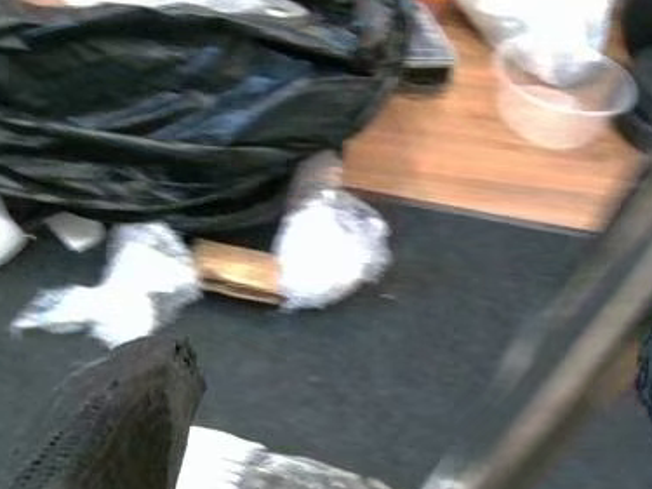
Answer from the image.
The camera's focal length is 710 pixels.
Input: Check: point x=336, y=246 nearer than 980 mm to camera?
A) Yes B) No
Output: A)
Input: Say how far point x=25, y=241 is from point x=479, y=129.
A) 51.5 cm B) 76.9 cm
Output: A)
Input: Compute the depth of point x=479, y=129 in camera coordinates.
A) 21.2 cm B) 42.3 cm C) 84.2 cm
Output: C)
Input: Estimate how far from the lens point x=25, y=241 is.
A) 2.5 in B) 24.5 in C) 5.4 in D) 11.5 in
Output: B)
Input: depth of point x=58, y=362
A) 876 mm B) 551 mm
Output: B)
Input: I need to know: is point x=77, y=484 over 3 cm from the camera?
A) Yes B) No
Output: A)
